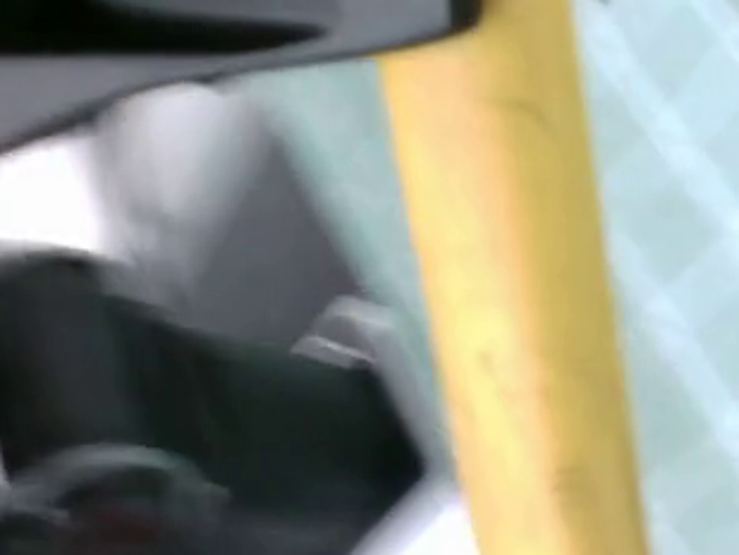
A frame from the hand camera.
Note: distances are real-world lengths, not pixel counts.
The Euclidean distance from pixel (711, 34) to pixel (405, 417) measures 0.18 m.
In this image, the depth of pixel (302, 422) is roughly 0.51 m.
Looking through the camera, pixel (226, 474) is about 0.48 m away.
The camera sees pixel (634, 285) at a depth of 0.50 m.
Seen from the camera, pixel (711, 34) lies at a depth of 0.50 m.
